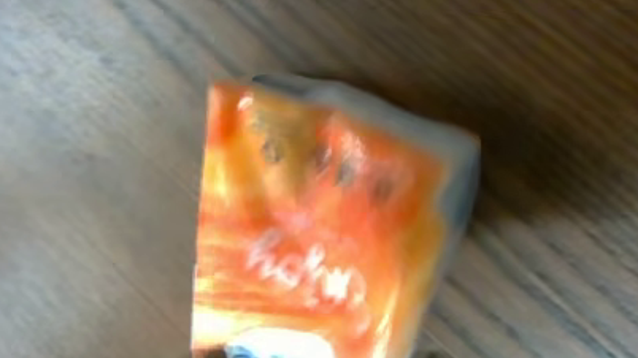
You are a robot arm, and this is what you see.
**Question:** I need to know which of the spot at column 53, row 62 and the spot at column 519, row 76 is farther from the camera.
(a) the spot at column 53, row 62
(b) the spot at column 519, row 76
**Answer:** a

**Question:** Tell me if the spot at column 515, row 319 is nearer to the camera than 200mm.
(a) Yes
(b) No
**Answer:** a

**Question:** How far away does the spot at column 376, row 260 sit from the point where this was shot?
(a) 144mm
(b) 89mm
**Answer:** b

